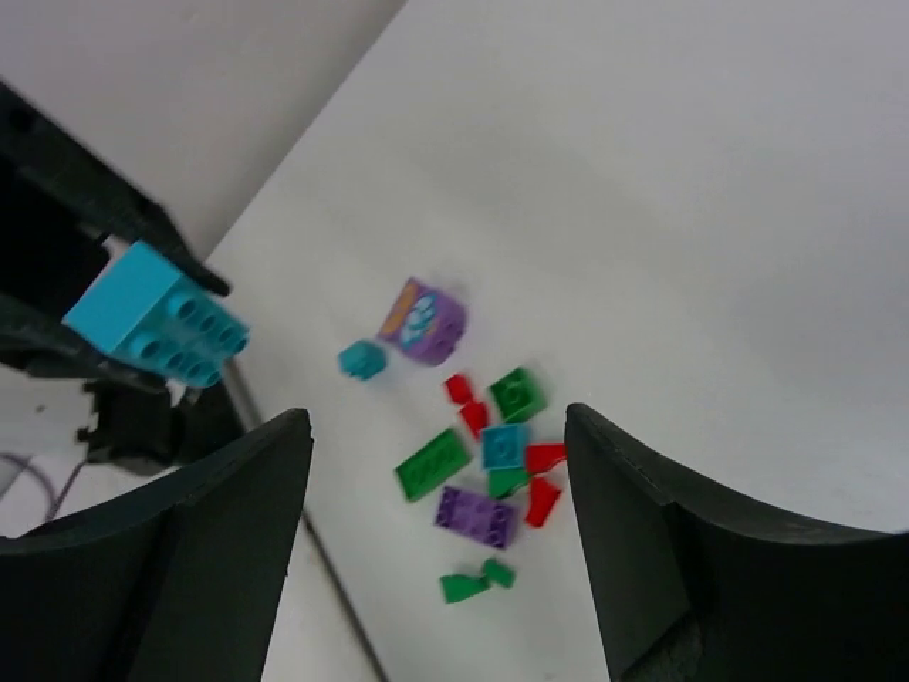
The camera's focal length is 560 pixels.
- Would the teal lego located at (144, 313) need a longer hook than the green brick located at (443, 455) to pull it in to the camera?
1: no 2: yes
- 1
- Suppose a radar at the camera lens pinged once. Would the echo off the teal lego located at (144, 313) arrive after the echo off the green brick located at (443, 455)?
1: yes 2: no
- 2
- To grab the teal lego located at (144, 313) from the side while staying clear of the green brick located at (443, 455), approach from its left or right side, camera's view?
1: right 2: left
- 2
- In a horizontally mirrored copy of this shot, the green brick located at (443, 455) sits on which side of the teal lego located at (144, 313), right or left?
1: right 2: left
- 2
